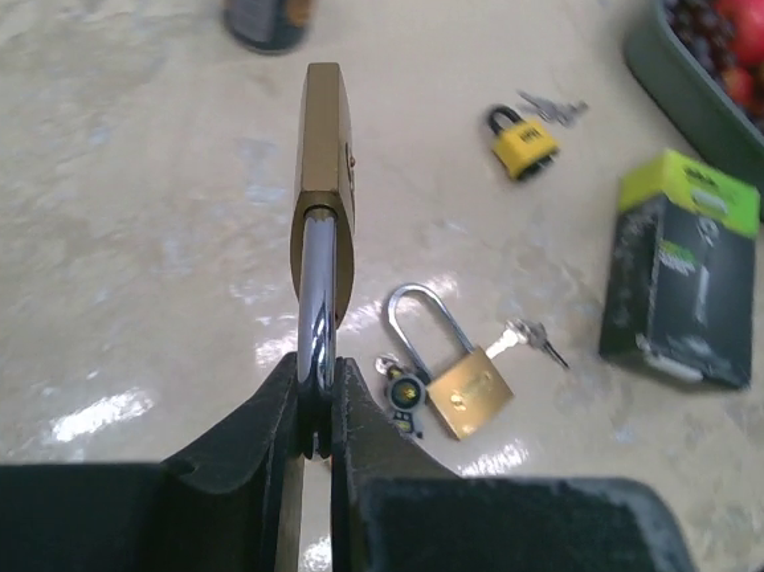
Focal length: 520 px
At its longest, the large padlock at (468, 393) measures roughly 11.5 cm.
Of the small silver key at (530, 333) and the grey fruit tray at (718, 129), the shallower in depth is the small silver key.
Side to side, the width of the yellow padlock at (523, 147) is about 4.6 cm.
